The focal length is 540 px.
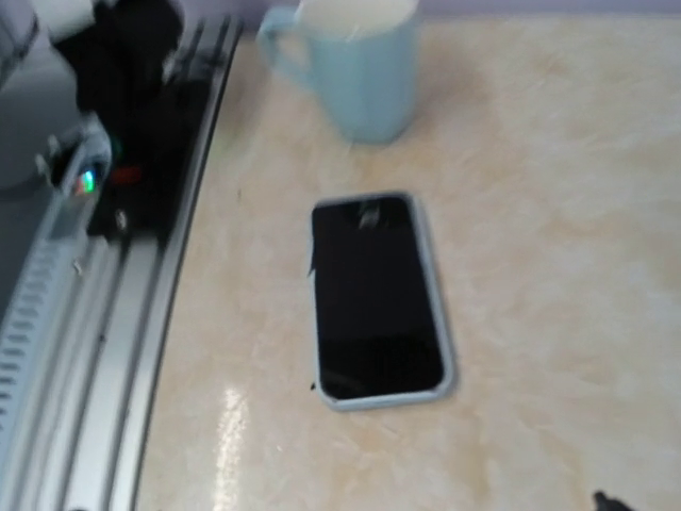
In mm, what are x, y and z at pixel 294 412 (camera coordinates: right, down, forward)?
(-23, 88, 297)

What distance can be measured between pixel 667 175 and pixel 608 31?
205 millimetres

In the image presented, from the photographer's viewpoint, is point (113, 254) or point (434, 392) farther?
point (113, 254)

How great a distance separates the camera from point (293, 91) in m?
0.478

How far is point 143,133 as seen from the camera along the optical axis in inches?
15.67

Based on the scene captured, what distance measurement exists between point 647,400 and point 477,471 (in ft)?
0.347

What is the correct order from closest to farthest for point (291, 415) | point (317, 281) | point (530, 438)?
point (530, 438) < point (291, 415) < point (317, 281)

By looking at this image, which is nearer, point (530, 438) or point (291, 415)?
point (530, 438)

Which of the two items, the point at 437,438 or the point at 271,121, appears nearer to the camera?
the point at 437,438

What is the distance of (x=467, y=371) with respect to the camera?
0.300m

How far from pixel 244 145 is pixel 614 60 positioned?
350 millimetres

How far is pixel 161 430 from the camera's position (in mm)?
298

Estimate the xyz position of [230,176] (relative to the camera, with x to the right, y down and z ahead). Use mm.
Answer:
(-82, -63, 420)

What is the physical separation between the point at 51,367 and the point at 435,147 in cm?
31.8

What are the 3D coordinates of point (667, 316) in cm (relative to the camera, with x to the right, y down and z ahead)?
(20.5, 3.7, 30.2)

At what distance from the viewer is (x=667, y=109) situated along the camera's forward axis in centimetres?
41.3

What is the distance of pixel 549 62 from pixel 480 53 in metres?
0.065

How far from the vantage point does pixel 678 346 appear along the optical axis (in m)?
0.290

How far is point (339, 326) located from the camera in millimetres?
315

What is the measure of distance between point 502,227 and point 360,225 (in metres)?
0.097

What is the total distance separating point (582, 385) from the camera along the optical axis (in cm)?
28.5

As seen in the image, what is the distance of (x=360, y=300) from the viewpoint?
1.065 ft

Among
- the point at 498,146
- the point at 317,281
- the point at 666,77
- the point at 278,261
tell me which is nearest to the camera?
the point at 317,281
